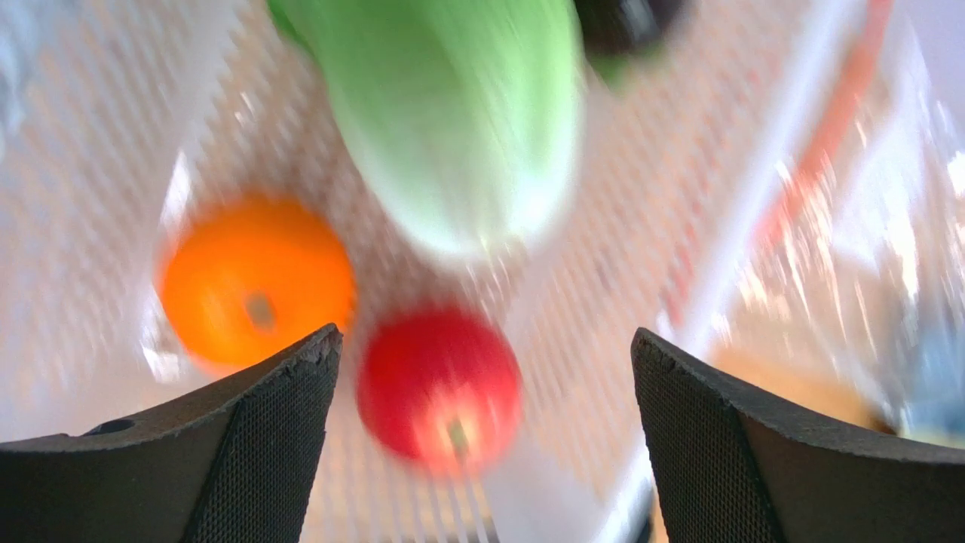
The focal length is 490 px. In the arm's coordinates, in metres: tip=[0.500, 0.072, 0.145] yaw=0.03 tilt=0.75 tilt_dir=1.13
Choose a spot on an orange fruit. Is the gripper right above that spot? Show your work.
Orange fruit: at (256, 285)
Going straight down, the gripper lands at: (396, 263)
Error right in the image ≈ -0.067 m
Error up in the image ≈ 0.003 m
Image right, in the arm's axes = (cos(yaw), sin(yaw)) = (cos(0.03), sin(0.03)) = (1.000, 0.030)
Image up, in the arm's axes = (-sin(yaw), cos(yaw)) = (-0.030, 1.000)
Move = error right × image right + error up × image up = -0.067 × (1.000, 0.030) + 0.003 × (-0.030, 1.000) = (-0.067, 0.001) m
New position = tip + move = (0.500, 0.072) + (-0.067, 0.001) = (0.433, 0.073) m
Distance to move = √((-0.067)² + 0.001²) = 0.067 m
Lined up (within 0.02 m)? 0.067 ≥ 0.02, so no
